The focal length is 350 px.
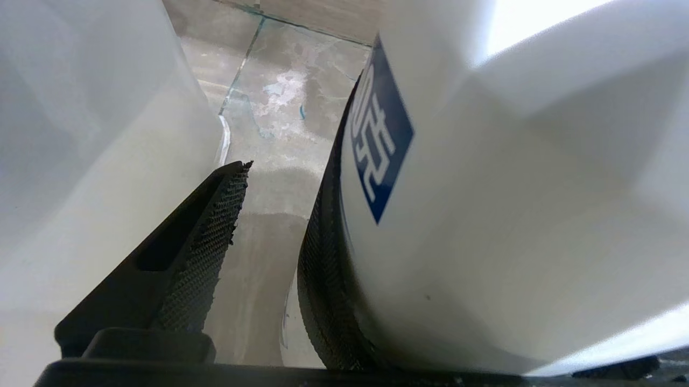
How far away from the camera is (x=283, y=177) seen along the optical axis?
29.7 centimetres

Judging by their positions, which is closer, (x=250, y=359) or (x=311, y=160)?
(x=250, y=359)

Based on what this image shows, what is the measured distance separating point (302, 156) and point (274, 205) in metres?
0.057

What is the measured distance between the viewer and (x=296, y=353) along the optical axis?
0.220 m

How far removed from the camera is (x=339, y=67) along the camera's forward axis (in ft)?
1.263

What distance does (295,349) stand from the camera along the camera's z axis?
8.73 inches

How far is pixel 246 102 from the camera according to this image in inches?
13.22

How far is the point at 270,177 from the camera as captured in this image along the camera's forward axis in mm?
295

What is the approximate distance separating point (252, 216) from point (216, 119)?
0.109 m

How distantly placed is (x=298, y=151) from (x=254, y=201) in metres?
0.065

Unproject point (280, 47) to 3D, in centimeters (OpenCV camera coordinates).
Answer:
(-7.1, -16.3, 38.4)

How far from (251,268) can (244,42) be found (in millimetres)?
259

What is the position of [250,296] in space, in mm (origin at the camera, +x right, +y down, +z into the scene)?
(-64, 71, 237)

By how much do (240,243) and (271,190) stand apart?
0.171 ft

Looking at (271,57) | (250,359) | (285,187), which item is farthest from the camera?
(271,57)

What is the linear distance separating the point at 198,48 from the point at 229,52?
0.031m

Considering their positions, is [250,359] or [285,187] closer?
[250,359]

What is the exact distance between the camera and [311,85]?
36.3cm

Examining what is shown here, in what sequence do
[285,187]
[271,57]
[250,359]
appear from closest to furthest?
[250,359]
[285,187]
[271,57]

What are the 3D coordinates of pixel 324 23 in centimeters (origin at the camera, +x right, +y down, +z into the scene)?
(-2.3, -19.5, 39.6)

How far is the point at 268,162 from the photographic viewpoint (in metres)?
0.303

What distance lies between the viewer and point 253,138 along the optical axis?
1.030 feet
